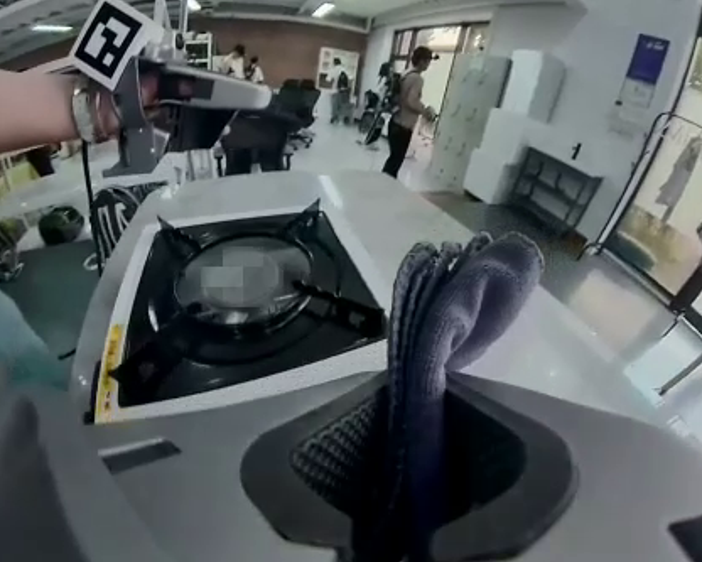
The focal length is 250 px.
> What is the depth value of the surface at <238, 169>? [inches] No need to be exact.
68 inches
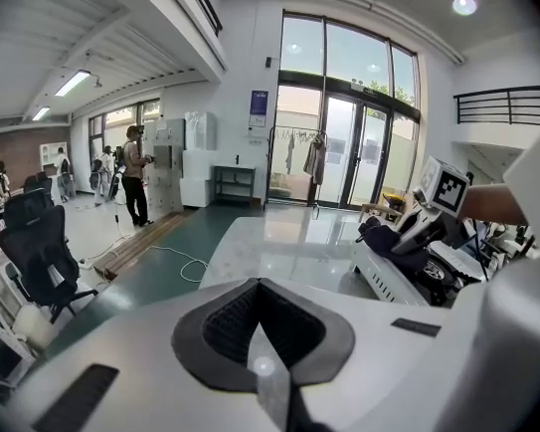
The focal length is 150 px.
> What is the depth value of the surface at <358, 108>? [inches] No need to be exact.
95 inches
